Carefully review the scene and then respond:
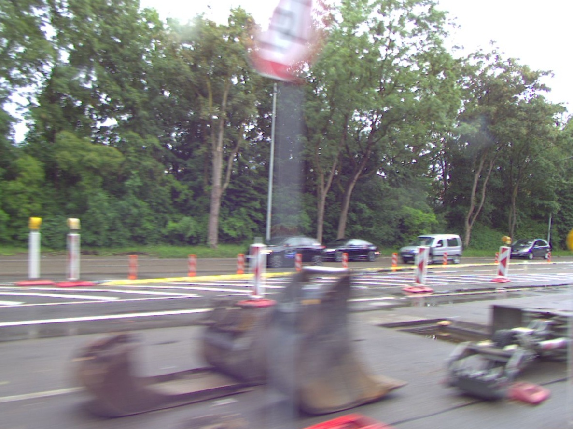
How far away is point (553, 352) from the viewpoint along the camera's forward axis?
661 cm

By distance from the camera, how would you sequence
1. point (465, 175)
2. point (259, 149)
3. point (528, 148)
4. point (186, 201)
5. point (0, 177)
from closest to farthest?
point (0, 177), point (186, 201), point (259, 149), point (465, 175), point (528, 148)

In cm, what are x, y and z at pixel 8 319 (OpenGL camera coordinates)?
(-440, -160, -697)

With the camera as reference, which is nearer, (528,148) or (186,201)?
(186,201)

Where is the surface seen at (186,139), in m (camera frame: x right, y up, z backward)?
(-7.34, 5.22, -34.14)

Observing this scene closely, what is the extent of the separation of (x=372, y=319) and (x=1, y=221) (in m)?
18.8

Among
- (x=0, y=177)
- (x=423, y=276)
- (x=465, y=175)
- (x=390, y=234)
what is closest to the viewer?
(x=423, y=276)

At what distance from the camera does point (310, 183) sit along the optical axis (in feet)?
124

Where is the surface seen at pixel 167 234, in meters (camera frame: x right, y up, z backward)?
(-6.68, -1.03, -25.90)

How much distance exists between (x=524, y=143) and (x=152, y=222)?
118 ft

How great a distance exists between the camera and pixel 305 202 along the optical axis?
3310 cm

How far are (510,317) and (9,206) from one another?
21301 mm

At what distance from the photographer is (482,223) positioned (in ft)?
164

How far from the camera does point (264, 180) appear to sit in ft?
107

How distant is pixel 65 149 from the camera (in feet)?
70.7

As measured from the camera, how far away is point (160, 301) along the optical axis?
30.2ft

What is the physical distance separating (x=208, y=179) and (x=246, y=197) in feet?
10.3

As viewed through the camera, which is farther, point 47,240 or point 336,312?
point 47,240

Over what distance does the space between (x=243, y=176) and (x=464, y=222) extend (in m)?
21.7

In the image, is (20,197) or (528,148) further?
(528,148)

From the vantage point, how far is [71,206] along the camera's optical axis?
78.4 feet

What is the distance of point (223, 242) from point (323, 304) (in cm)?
2371

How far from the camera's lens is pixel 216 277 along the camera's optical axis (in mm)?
13325
